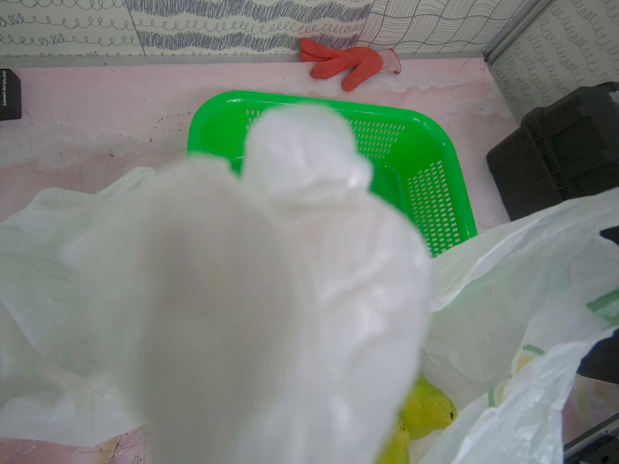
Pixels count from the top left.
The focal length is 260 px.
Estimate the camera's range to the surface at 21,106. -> 14.0 inches
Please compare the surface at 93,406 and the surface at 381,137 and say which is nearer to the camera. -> the surface at 93,406
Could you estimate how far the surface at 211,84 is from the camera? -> 17.4 inches
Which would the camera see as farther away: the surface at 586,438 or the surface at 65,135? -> the surface at 586,438
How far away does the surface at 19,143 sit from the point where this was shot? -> 13.5 inches
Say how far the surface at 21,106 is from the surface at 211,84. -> 10.5 inches
